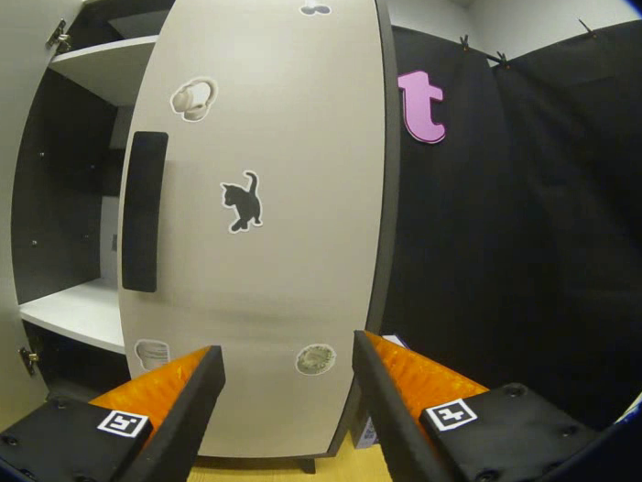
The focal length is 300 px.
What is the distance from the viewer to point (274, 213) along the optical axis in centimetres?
25.7

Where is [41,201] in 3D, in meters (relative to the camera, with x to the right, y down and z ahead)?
(-0.461, -0.065, 0.317)

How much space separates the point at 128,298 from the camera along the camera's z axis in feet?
0.773

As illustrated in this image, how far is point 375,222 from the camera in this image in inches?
11.18

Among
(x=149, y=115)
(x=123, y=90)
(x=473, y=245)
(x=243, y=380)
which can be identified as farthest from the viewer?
(x=473, y=245)

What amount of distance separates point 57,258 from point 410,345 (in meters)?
1.018

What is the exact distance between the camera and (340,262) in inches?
11.02

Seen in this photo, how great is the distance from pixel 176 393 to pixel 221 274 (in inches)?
6.75

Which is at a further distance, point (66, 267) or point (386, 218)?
point (66, 267)

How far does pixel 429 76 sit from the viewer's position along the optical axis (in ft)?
2.779

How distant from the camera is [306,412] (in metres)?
0.304

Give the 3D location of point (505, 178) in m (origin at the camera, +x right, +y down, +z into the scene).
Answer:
(0.680, -0.237, 0.894)

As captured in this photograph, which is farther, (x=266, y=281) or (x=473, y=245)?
(x=473, y=245)

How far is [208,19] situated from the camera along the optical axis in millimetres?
212

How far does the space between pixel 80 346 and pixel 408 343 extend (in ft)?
3.104

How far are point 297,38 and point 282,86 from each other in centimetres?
7.4

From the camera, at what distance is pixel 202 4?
0.679 ft

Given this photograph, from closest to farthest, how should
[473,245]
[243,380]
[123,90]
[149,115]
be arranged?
[149,115] < [243,380] < [123,90] < [473,245]

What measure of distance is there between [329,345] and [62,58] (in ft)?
2.073

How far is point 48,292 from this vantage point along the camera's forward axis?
0.353 m

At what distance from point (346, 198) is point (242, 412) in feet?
0.991

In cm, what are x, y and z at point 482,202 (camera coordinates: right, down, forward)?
(56.0, -13.4, 89.4)
